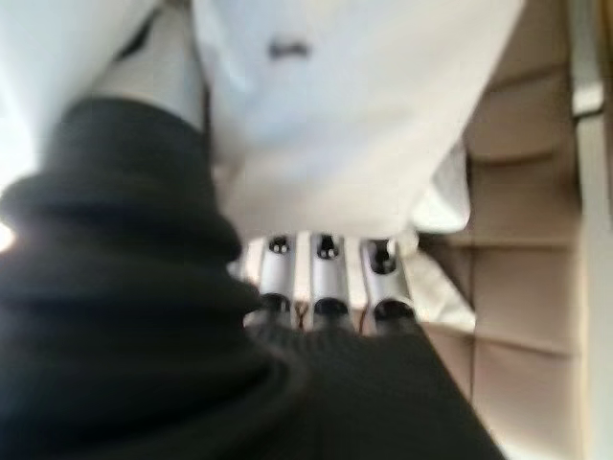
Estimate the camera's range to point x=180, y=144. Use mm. About 66 millimetres.
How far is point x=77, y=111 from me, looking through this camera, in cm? About 6.1 centimetres.
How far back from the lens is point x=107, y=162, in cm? About 5.5 centimetres.
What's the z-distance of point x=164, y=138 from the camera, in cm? About 6.4 centimetres.
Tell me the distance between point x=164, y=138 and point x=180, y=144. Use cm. About 0.4 centimetres.
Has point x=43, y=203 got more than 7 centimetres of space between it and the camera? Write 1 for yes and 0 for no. 0
